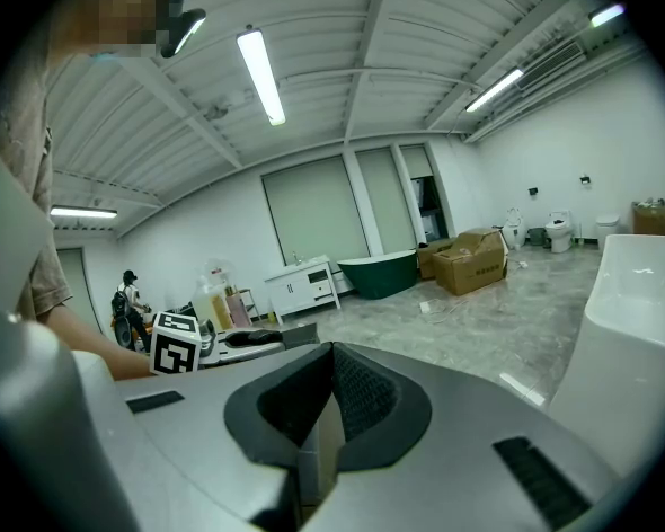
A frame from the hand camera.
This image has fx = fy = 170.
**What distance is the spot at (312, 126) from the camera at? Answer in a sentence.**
The depth is 2.31m.

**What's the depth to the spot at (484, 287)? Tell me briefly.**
1.69m, roughly.

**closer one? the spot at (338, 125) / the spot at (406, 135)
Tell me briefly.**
Should be the spot at (338, 125).

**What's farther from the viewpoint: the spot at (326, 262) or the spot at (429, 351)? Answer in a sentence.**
It would be the spot at (326, 262).

